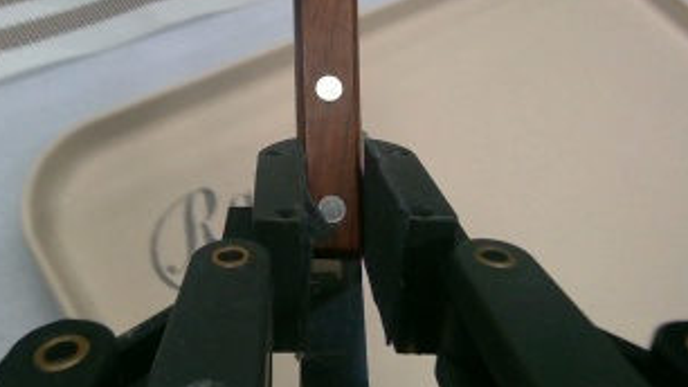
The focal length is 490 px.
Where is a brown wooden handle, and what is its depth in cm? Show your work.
Position in the image: (318, 37)
Endpoints: (298, 80), (356, 78)
Size in pixels = √((356 − 298)² + (80 − 78)²) = 58 px
Actual size ≈ 1.2 cm
Depth = focal length × actual size ÷ size in pixels = 490 × 1.2 ÷ 58 = 10.1 cm
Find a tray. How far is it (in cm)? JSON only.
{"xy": [563, 91], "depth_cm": 24.4}
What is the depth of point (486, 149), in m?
0.213
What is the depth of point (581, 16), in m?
0.280
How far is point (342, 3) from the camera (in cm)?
10.0
